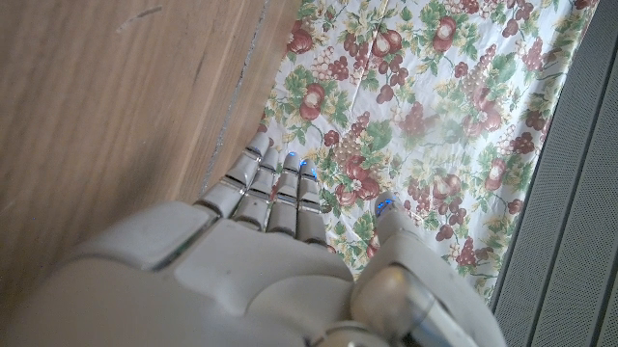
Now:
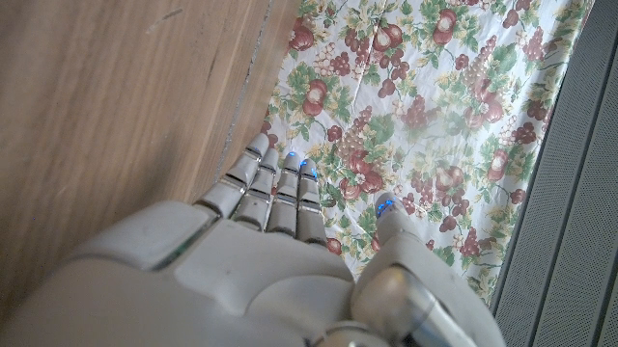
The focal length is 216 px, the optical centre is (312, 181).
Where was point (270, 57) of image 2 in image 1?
[267, 59]
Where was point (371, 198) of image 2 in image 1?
[367, 204]
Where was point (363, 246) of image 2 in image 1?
[358, 253]
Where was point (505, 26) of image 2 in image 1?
[505, 35]
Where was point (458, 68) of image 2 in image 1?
[457, 76]
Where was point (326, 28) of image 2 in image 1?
[325, 32]
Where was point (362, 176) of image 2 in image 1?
[358, 183]
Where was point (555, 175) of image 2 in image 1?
[553, 185]
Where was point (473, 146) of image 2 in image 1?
[471, 155]
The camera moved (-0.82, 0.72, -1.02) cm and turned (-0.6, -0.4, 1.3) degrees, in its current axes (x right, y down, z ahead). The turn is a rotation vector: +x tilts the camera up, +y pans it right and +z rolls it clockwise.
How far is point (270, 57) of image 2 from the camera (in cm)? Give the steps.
Match in image 1: (267, 59)
Lens distortion: small, but non-square pixels can throw off triangulation
Depth ~ 43.6 cm
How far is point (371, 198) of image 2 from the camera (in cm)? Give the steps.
Match in image 1: (367, 204)
Lens distortion: small
With the camera's turn undone = (367, 204) rotated by (0.6, 0.4, -1.3) degrees = (369, 200)
Parallax in x = 369 - 371 = -2 px, too small to triangulate
Depth ~ 63.1 cm
